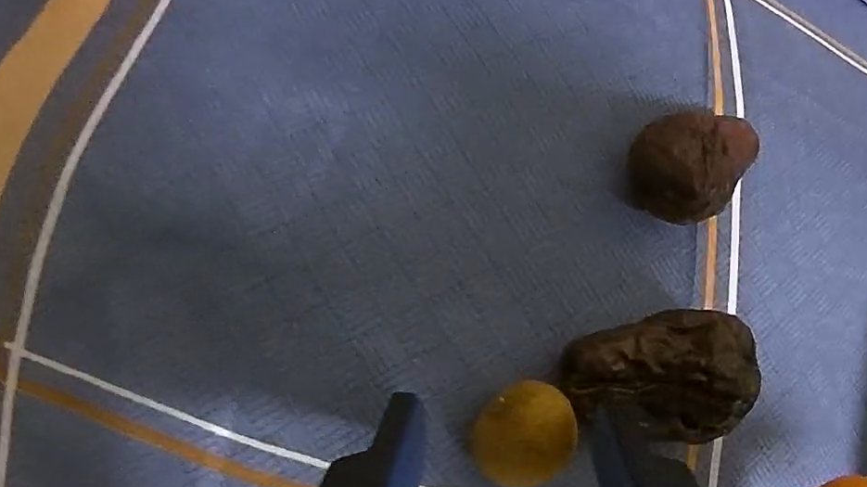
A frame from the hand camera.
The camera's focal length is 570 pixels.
Give the depth of the small yellow fruit @ (523, 433) relative to the camera. (in centimetres) Reply in plain English.
Answer:
It's roughly 12.5cm from the lens.
Does a 1cm opening suffice to grasp the small yellow fruit @ (523, 433) across its width? Reply YES or NO.
Answer:
NO
Find the real distance, not the image one, between the wrinkled dark date @ (666, 372) and the small yellow fruit @ (523, 433). (in centimetres) Reply in plain English.
Answer:
That's roughly 4.0cm.
